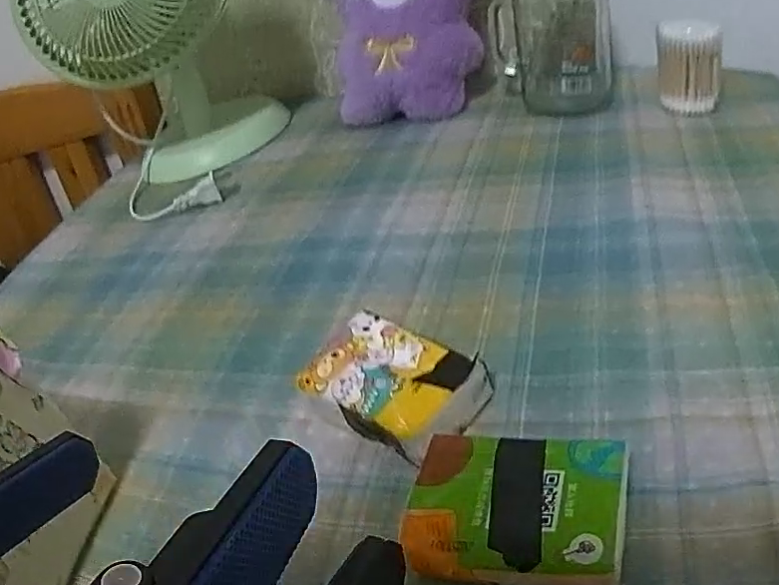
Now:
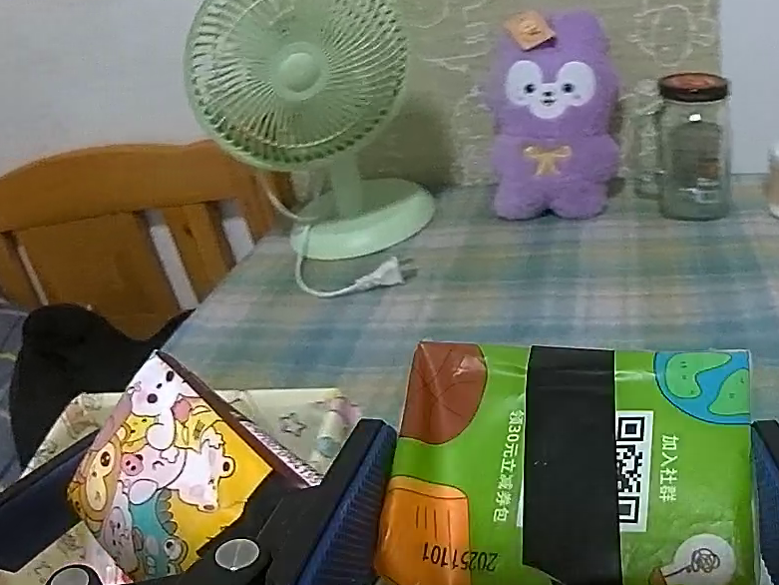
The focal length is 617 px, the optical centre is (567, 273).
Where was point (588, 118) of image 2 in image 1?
[436, 3]
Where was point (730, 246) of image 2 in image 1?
[599, 141]
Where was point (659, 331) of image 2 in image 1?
[480, 239]
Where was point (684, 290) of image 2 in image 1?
[523, 190]
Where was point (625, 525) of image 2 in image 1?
moved
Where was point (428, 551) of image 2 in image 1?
moved
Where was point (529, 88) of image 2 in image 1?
out of view
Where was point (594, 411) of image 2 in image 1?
moved
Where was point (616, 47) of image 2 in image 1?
out of view
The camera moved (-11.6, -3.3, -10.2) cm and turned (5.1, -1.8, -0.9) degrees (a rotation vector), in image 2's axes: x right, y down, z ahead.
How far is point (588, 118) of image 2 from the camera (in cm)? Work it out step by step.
Same point in image 1: (436, 3)
Lens distortion: too large to triangulate
Depth by eye ≈ 61.7 cm
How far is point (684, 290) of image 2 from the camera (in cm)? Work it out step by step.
Same point in image 1: (523, 190)
Lens distortion: small
Without the rotation = (523, 190) rotated by (-5.1, 1.8, 0.9) degrees = (544, 245)
Shift in x = 544 - 684 = -140 px
Pixels from centre = 544 - 567 = -23 px
Depth = (focal length × move right - pixels from centre × move ahead) / shift = (617 × (-11.6) - (-23) × (-10.2)) / (-140) = (-7157.2 - 234.6) / (-140) = -7391.8 / (-140) = 52.8 cm
